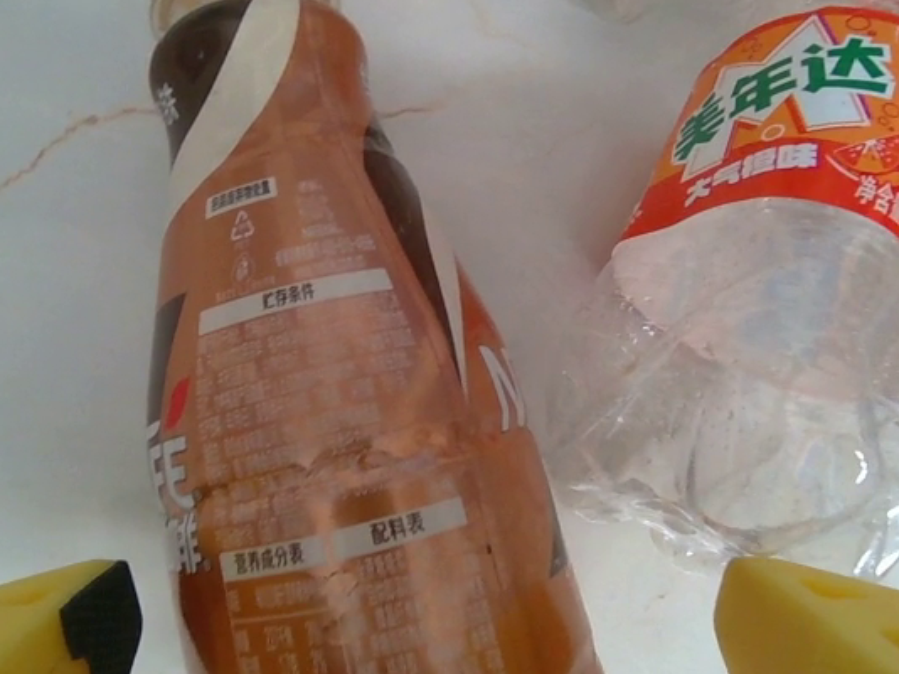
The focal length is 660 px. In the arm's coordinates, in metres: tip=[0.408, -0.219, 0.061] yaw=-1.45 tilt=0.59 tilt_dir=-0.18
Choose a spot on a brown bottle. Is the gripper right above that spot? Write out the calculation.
Brown bottle: at (349, 450)
Where the gripper would land: (426, 592)
Error right in the picture ≈ -0.012 m
Error up in the picture ≈ 0.021 m
Picture right, in the arm's axes = (cos(yaw), sin(yaw)) = (cos(-1.45), sin(-1.45)) = (0.121, -0.993)
Picture up, in the arm's axes = (-sin(yaw), cos(yaw)) = (0.993, 0.121)
Move = error right * picture right + error up * picture up = -0.012 * (0.121, -0.993) + 0.021 * (0.993, 0.121) = (0.019, 0.014) m
Goal = tip + move = (0.408, -0.219) + (0.019, 0.014) = (0.427, -0.205) m
Length of the move = sqrt(0.019^2 + 0.014^2) = 0.024 m
Lined up (within 0.02 m)? 0.024 >= 0.02, so no
